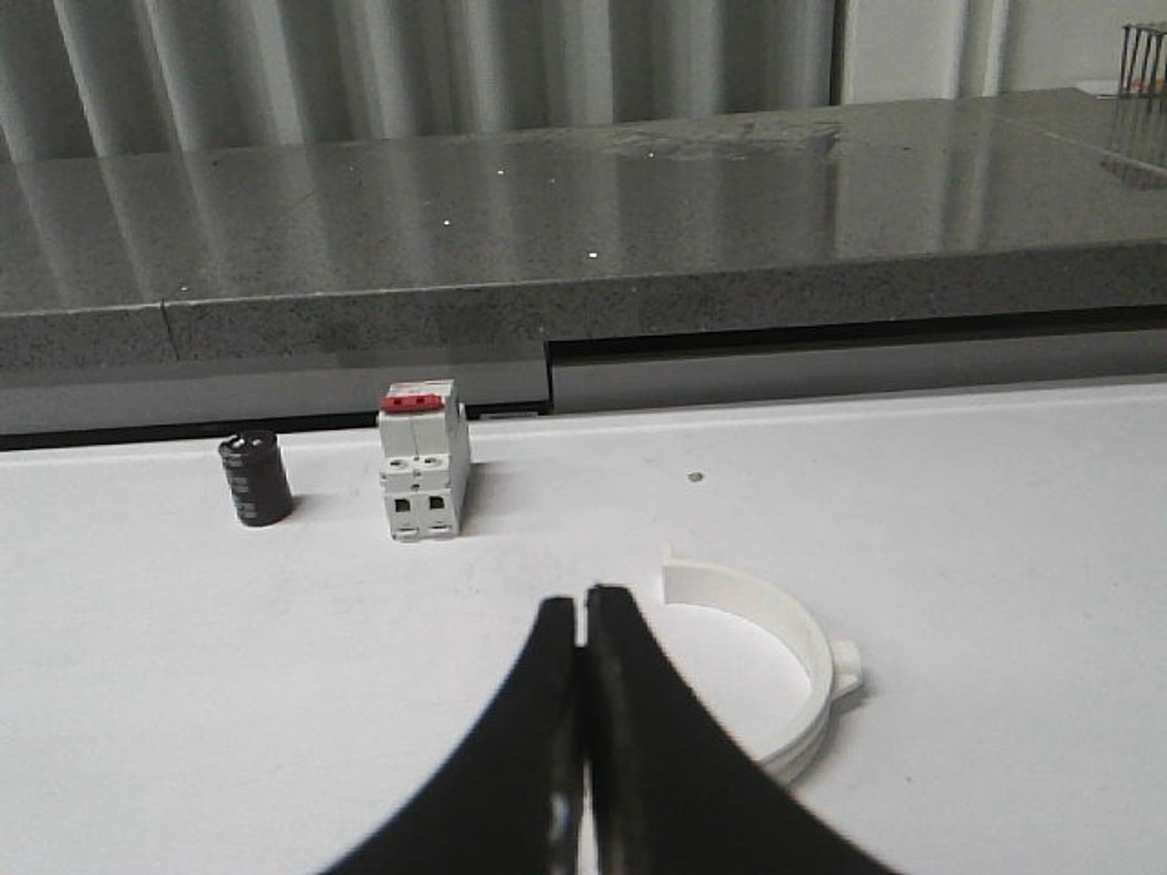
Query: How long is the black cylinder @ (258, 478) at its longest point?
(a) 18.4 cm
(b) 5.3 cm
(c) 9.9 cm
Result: b
